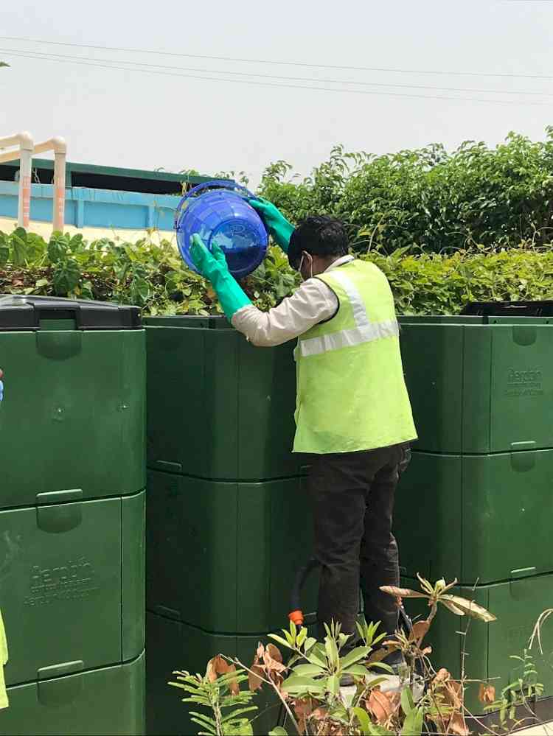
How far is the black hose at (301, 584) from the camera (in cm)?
296.3
